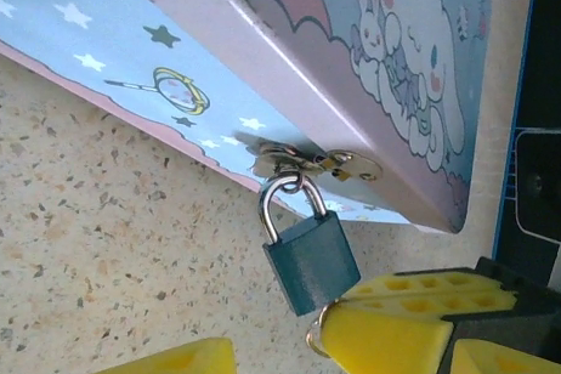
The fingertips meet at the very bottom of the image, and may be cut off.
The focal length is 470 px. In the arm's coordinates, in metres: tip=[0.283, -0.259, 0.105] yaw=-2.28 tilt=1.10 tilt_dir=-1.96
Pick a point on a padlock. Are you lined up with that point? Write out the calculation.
Padlock: at (311, 260)
Spot straight below the gripper: (63, 278)
Gap right in the image ~ 0.036 m
Gap up in the image ~ 0.006 m
Image right, in the arm's axes = (cos(yaw), sin(yaw)) = (cos(-2.28), sin(-2.28)) = (-0.651, -0.759)
Image up, in the arm's axes = (-sin(yaw), cos(yaw)) = (0.759, -0.651)
Move = gap right * image right + gap up * image up = 0.036 * (-0.651, -0.759) + 0.006 * (0.759, -0.651) = (-0.019, -0.031) m
Goal = tip + move = (0.283, -0.259) + (-0.019, -0.031) = (0.264, -0.290) m
Length of the move = sqrt((-0.019)**2 + (-0.031)**2) = 0.036 m
Lined up (within 0.02 m)? 0.036 >= 0.02, so no
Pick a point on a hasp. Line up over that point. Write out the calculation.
Hasp: at (307, 160)
Spot straight below the gripper: (63, 278)
Gap right in the image ~ 0.039 m
Gap up in the image ~ 0.035 m
Image right, in the arm's axes = (cos(yaw), sin(yaw)) = (cos(-2.28), sin(-2.28)) = (-0.651, -0.759)
Image up, in the arm's axes = (-sin(yaw), cos(yaw)) = (0.759, -0.651)
Move = gap right * image right + gap up * image up = 0.039 * (-0.651, -0.759) + 0.035 * (0.759, -0.651) = (0.001, -0.052) m
Goal = tip + move = (0.283, -0.259) + (0.001, -0.052) = (0.284, -0.311) m
Length of the move = sqrt(0.001**2 + (-0.052)**2) = 0.052 m
Lined up already (within 0.02 m)? 0.052 >= 0.02, so no
